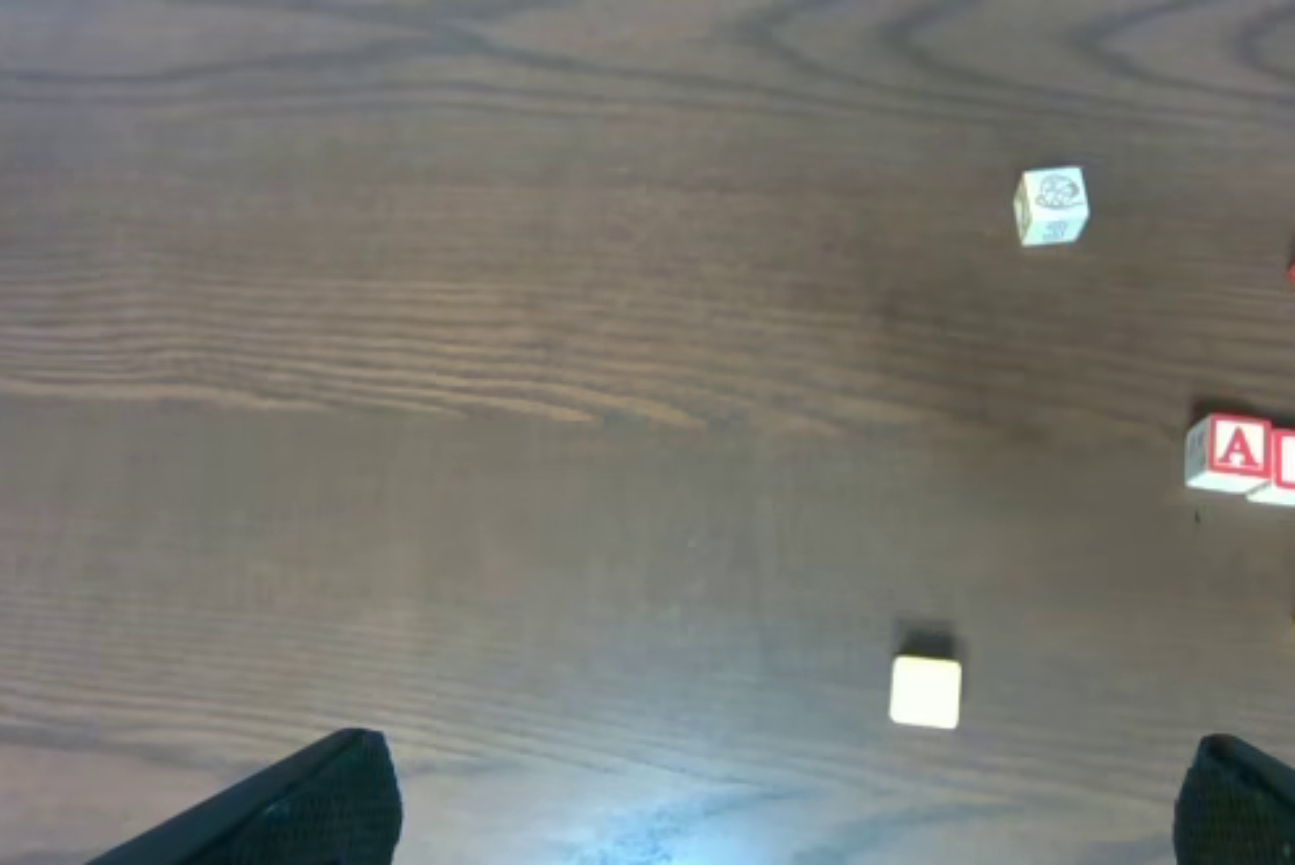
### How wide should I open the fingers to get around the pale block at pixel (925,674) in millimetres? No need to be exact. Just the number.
31

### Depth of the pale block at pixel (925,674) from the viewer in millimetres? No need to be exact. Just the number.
394

